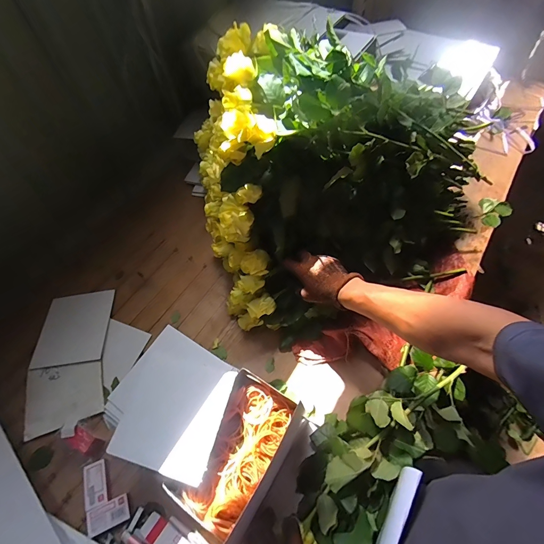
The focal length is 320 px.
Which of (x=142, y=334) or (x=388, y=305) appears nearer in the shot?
(x=388, y=305)

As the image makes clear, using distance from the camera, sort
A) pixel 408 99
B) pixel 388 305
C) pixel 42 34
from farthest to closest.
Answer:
pixel 42 34 → pixel 408 99 → pixel 388 305

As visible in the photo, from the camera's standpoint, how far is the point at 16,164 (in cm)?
68.7

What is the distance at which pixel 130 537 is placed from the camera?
50.5 centimetres

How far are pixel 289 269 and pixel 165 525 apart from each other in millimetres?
469

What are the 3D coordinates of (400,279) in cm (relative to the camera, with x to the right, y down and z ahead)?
(27.8, 1.6, 68.6)

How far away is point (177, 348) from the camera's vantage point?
56.5 cm

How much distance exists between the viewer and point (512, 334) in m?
0.314

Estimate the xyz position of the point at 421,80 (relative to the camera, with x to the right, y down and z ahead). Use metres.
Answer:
(0.466, -0.597, 0.986)

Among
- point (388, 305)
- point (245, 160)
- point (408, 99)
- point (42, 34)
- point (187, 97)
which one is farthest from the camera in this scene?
point (187, 97)

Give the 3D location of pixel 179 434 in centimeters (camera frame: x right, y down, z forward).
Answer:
(-14.5, 25.5, 49.7)

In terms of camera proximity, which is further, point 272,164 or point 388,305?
point 272,164

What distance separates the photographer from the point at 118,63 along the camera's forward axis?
81.2cm

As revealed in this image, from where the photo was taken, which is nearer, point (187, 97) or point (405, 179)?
point (405, 179)

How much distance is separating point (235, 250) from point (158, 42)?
2.081 ft

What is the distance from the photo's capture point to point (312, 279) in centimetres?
54.1

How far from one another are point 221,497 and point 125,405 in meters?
0.209

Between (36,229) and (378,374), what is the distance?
0.843 meters

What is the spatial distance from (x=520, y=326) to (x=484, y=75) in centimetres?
103.2

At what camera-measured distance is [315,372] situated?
62.4 cm

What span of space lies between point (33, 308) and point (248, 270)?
59.2 cm

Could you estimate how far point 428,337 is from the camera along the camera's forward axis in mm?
395

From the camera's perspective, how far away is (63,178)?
2.582ft
